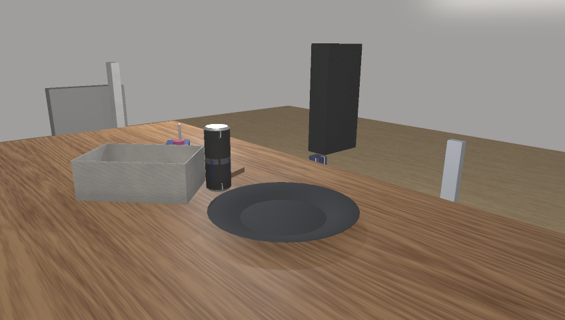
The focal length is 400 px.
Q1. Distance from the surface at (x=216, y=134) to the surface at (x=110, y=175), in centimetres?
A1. 21.4

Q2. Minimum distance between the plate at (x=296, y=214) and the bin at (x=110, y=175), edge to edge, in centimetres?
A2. 6.0

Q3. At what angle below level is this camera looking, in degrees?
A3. 16

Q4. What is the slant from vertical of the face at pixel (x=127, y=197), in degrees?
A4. 0

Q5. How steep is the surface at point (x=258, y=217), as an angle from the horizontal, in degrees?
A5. 0

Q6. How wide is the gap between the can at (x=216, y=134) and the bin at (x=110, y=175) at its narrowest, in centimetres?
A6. 1.4

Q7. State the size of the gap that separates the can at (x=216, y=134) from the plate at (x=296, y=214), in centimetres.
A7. 4.5

